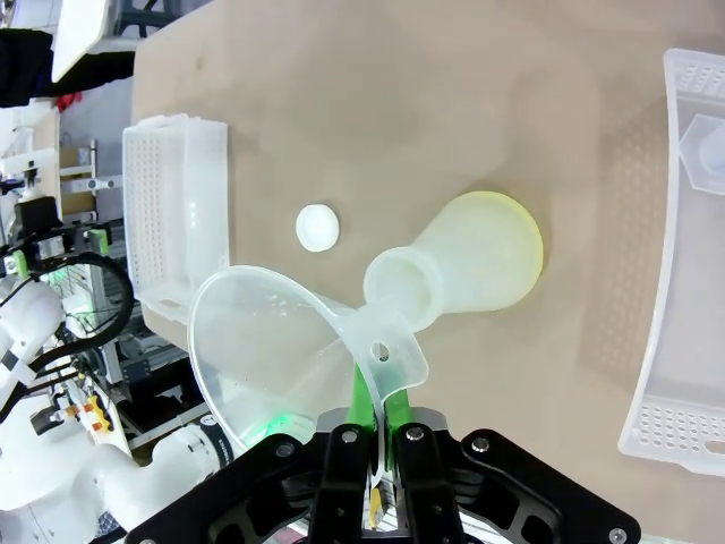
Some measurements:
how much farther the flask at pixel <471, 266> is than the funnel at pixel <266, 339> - 6 cm
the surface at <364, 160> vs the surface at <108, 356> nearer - the surface at <364, 160>
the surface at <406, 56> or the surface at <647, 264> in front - the surface at <647, 264>
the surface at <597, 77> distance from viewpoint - 27 cm
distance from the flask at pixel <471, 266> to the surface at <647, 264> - 17 cm
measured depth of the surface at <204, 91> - 53 cm
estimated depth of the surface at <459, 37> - 33 cm
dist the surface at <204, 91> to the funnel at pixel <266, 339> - 50 cm
